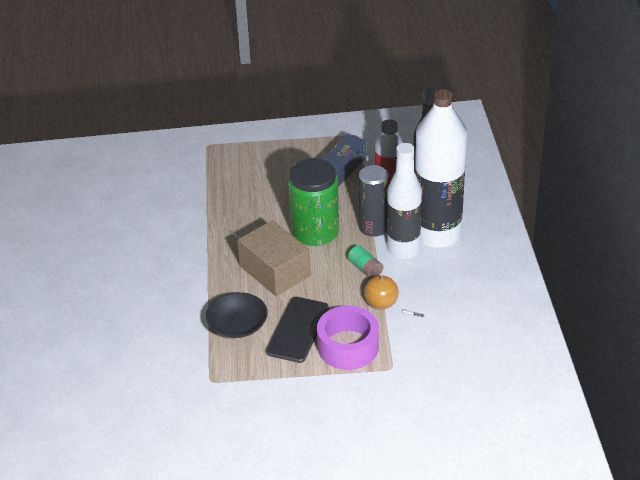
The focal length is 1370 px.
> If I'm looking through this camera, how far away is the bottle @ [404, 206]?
2.39m
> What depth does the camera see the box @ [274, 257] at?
2.39m
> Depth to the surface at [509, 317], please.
2.35m
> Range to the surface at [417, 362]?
2.28m
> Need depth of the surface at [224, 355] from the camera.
2.31m
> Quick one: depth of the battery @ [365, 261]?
2.42m
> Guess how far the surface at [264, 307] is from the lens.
2.35m
